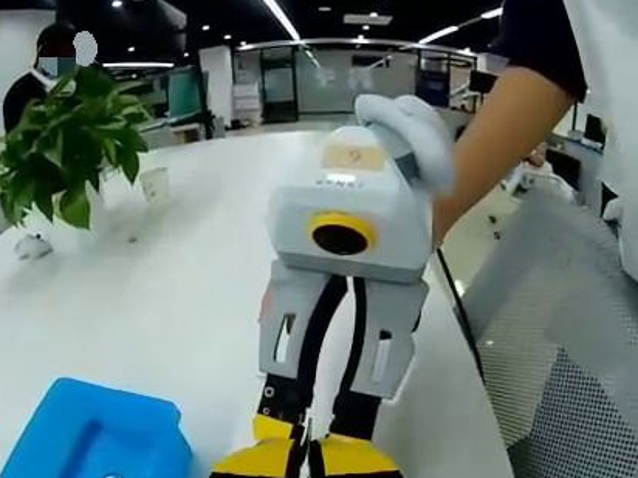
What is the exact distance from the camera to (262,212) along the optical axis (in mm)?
594

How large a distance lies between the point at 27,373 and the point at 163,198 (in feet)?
1.627

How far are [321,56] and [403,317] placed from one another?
266.51 inches

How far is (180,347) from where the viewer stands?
0.290 meters

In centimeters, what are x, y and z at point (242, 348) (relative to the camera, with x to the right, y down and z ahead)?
(-7.2, 10.2, 28.9)

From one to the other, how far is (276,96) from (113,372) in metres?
6.693

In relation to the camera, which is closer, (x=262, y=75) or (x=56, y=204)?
(x=56, y=204)

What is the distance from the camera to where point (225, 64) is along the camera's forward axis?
19.152ft

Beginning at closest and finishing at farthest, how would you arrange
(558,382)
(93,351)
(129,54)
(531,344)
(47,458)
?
(47,458) < (558,382) < (531,344) < (93,351) < (129,54)

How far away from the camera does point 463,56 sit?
532.4 centimetres

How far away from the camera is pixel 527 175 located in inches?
74.76

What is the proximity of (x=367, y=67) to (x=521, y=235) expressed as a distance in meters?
6.606

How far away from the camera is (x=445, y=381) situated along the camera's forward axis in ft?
0.809

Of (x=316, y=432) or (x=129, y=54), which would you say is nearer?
(x=316, y=432)

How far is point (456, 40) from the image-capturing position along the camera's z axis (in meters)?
5.157

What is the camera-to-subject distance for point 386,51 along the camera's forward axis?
5.667m

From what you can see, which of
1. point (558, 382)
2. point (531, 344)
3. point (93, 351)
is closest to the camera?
point (558, 382)

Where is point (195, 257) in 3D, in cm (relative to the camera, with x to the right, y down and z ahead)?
(-18.0, 2.4, 45.5)

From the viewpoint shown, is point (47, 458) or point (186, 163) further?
point (186, 163)

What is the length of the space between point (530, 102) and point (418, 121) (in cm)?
19.2

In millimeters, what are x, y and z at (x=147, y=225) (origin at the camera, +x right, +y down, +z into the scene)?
(-335, -38, 583)

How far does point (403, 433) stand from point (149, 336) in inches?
10.55

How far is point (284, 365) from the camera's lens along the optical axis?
155mm
